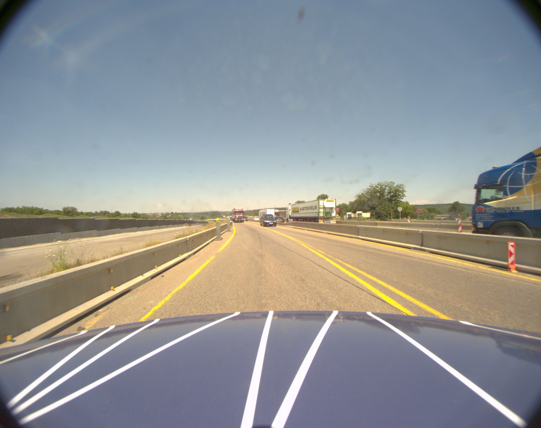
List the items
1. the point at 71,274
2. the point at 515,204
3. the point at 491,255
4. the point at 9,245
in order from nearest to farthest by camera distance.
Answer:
the point at 491,255 < the point at 71,274 < the point at 515,204 < the point at 9,245

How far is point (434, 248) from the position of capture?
666 cm

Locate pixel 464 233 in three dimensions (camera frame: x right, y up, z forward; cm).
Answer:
(1311, -119, 1292)

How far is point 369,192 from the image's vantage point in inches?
2716

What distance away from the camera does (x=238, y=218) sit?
51.0 m

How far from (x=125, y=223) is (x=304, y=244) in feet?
225

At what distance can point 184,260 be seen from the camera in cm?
698

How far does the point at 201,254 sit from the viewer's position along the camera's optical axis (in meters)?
8.58

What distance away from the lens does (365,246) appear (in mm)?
9144

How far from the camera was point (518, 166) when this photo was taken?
308 inches

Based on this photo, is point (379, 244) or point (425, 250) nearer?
point (425, 250)

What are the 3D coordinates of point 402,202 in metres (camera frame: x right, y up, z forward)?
(47.55, 4.86, 68.73)

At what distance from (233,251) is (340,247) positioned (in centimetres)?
507

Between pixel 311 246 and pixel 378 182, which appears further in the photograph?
pixel 378 182

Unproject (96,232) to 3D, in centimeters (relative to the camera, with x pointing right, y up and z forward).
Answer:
(-4306, -392, 4686)

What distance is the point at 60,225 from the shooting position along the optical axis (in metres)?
37.3

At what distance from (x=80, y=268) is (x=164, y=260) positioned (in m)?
3.03

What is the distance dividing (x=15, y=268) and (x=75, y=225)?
1472 inches

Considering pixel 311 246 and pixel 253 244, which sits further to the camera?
pixel 253 244

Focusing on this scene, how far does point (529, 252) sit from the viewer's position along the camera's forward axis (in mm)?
4314

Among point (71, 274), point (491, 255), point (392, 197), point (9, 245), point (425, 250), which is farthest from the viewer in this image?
point (392, 197)

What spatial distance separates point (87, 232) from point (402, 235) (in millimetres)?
59926

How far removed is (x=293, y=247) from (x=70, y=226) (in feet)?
172
